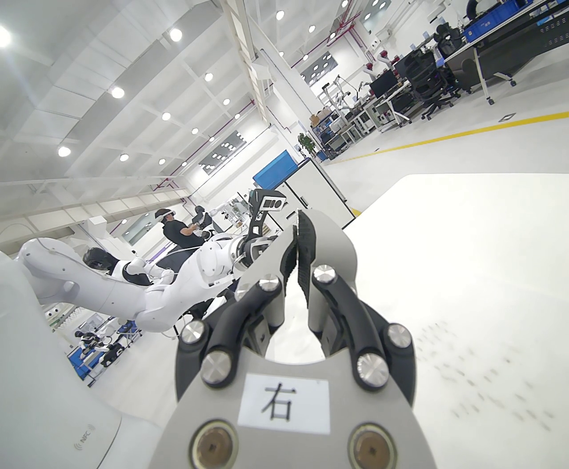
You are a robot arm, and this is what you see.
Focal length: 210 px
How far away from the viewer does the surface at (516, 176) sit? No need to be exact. about 35 centimetres
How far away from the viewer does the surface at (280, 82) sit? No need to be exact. about 503 centimetres
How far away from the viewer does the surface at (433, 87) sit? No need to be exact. about 345 centimetres
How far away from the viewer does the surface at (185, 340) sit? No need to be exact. about 6 centimetres
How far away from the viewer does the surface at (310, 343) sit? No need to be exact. about 41 centimetres
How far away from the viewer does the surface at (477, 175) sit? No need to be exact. about 43 centimetres
